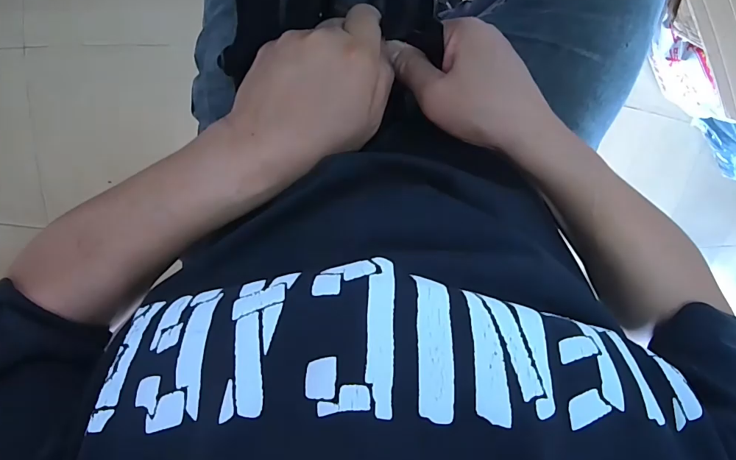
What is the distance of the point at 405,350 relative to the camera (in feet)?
0.571

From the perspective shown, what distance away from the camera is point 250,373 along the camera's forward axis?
160mm

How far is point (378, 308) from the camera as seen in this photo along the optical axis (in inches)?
7.23

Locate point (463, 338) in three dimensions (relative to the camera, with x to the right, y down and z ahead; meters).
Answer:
(0.039, 0.045, 0.181)

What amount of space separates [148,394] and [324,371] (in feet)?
0.247

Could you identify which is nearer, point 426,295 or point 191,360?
point 191,360

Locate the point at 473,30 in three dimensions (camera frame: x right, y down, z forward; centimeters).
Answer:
(6.7, -12.5, 26.0)

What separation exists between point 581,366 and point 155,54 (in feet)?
3.341

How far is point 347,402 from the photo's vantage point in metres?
0.149

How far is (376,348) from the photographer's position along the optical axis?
169mm

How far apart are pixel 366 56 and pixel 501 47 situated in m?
0.088

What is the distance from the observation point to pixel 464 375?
0.170 metres

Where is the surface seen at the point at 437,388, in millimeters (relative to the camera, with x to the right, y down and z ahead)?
(26, 61, 165)

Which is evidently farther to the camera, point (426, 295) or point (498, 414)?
point (426, 295)

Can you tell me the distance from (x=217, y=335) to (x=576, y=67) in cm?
36.3

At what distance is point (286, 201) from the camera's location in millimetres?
253

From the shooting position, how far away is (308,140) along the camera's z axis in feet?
0.825

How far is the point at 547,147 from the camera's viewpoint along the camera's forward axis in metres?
0.259

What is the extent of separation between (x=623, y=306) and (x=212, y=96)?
1.181 ft

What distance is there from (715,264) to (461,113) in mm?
2059
